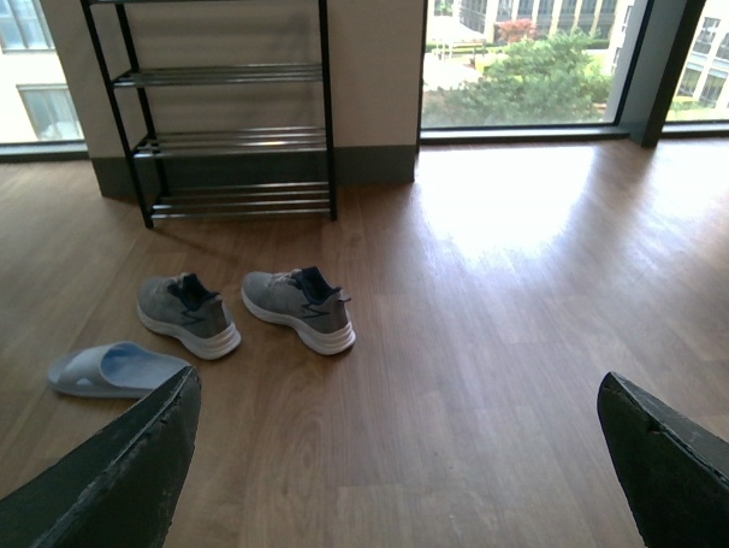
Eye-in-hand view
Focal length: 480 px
Query: What's the camera depth reading for the spot at 576,46 (cm)?
Result: The spot at 576,46 sits about 172.4 cm away.
Query: Depth reading at the spot at 502,301 (cm)?
Result: The camera is 98.7 cm from the spot at 502,301.
Query: depth from camera for the spot at 146,407
Give it in cm.
Result: Maybe 8.3 cm.
Query: What depth does the camera see the spot at 700,148 at (cm)?
Result: Looks like 181.1 cm.
Query: I want to know how far the spot at 537,306 is from the camera. Give it in cm.
Result: Its depth is about 97.1 cm.
Query: How far is the spot at 146,407 located from the spot at 644,454 (cm)?
Result: The distance is about 8.9 cm.
Query: am i right that the spot at 40,240 is further from camera than the spot at 644,454
Result: yes
Query: Estimate how far the spot at 700,148 lies from the spot at 576,46 in the physical scene. Give it in cm.
Result: The distance is about 62.2 cm.
